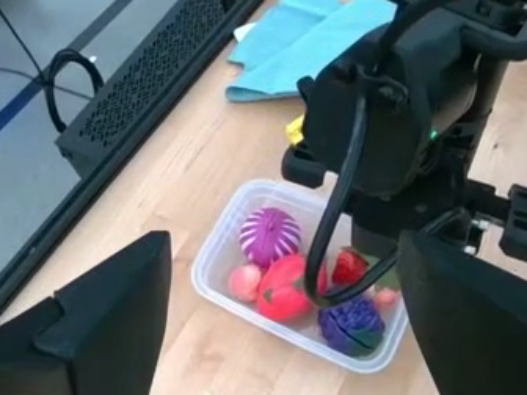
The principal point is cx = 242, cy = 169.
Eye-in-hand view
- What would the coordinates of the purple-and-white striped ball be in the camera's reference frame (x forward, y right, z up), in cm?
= 44.6, 2.6, -5.6
